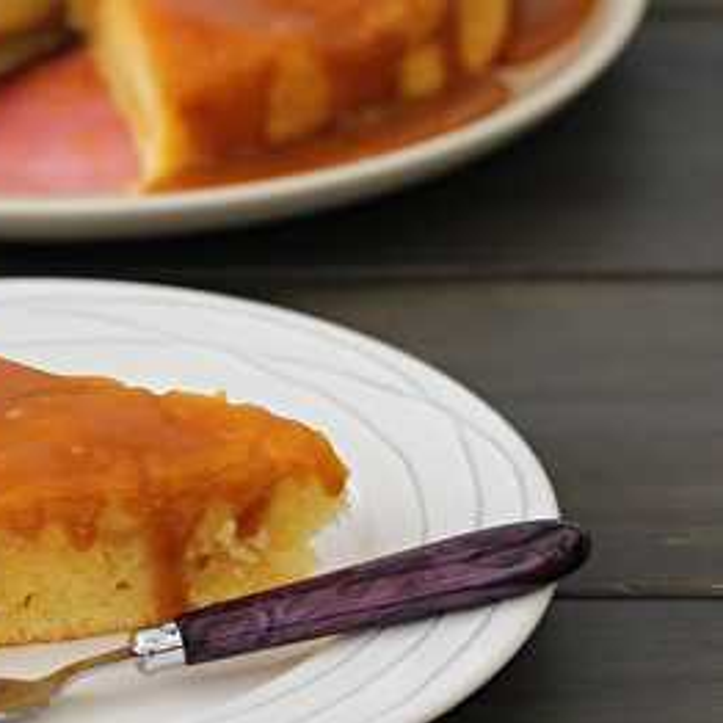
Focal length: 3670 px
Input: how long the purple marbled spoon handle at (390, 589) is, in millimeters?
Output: roughly 73 mm
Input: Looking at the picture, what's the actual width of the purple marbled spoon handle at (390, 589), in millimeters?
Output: roughly 12 mm
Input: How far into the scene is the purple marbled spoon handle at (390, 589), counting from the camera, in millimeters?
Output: roughly 644 mm
